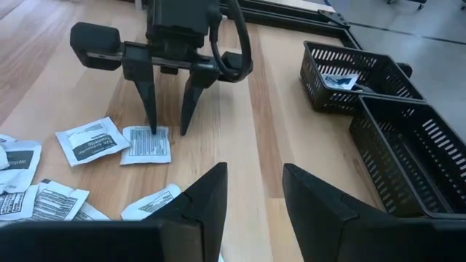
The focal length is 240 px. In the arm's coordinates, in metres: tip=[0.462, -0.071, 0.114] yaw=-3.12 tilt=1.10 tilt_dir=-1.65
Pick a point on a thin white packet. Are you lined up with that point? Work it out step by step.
Thin white packet: at (23, 150)
Spot straight below the gripper: (216, 249)
Error right in the image ≈ -0.184 m
Error up in the image ≈ 0.071 m
Image right, in the arm's axes = (cos(yaw), sin(yaw)) = (cos(-3.12), sin(-3.12)) = (-1.000, -0.022)
Image up, in the arm's axes = (-sin(yaw), cos(yaw)) = (0.022, -1.000)
Move = error right * image right + error up * image up = -0.184 * (-1.000, -0.022) + 0.071 * (0.022, -1.000) = (0.186, -0.067) m
Goal = tip + move = (0.462, -0.071) + (0.186, -0.067) = (0.648, -0.138) m
Length of the move = sqrt(0.186^2 + (-0.067)^2) = 0.198 m
Lined up (within 0.02 m)? 0.198 >= 0.02, so no
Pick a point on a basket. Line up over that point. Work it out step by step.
Basket: at (329, 59)
Spot straight below the gripper: (216, 249)
Error right in the image ≈ 0.163 m
Error up in the image ≈ 0.283 m
Image right, in the arm's axes = (cos(yaw), sin(yaw)) = (cos(-3.12), sin(-3.12)) = (-1.000, -0.022)
Image up, in the arm's axes = (-sin(yaw), cos(yaw)) = (0.022, -1.000)
Move = error right * image right + error up * image up = 0.163 * (-1.000, -0.022) + 0.283 * (0.022, -1.000) = (-0.157, -0.287) m
Goal = tip + move = (0.462, -0.071) + (-0.157, -0.287) = (0.305, -0.358) m
Length of the move = sqrt((-0.157)^2 + (-0.287)^2) = 0.327 m
Lined up before moving (within 0.02 m)? 0.327 >= 0.02, so no
